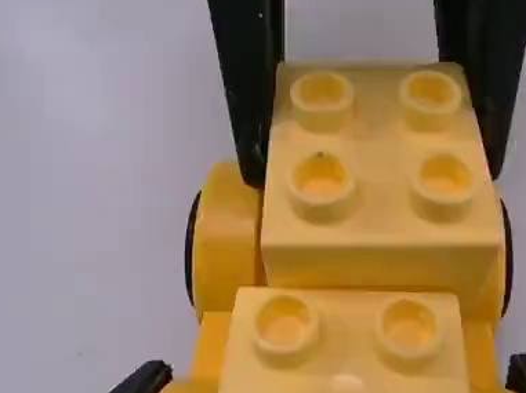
> Where does the curved yellow block located at (227,219) sit laterally compared with the fingertips? I need it in millimeters. Return JSON. Count left as positive.
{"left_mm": 20}
> Needed: the hand-frame displacement taking the fingertips to the paler yellow block located at (381,199). I need it in millimeters. Return JSON. Positive means left and down and forward.
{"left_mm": -5, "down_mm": -38, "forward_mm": -1}
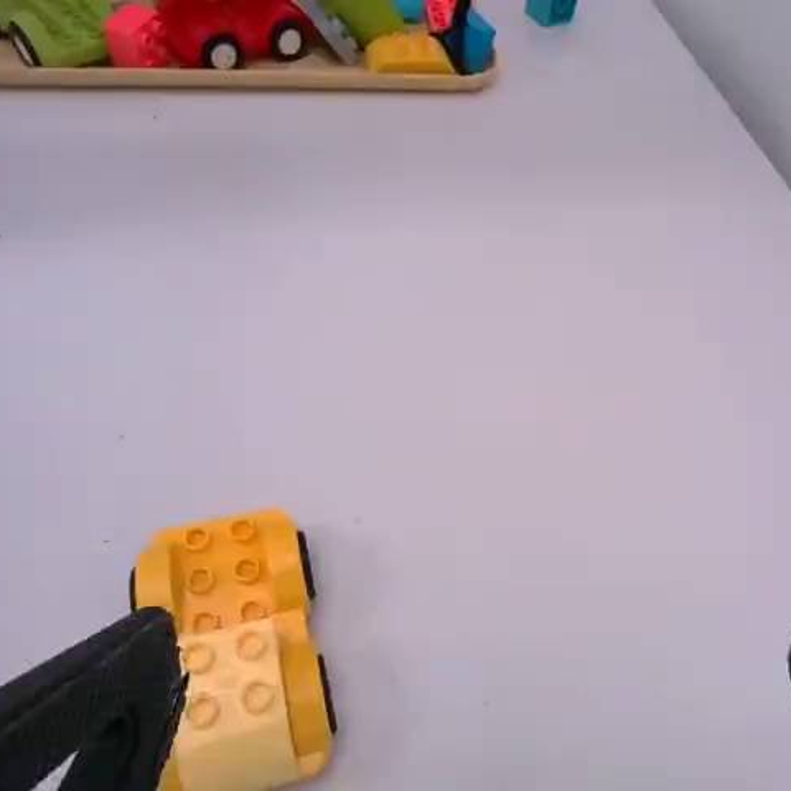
> Where does the paler yellow block located at (401,53) sit laterally compared with the fingertips? I need it in millimeters. Return JSON. Use signs: + is left.
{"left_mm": 61}
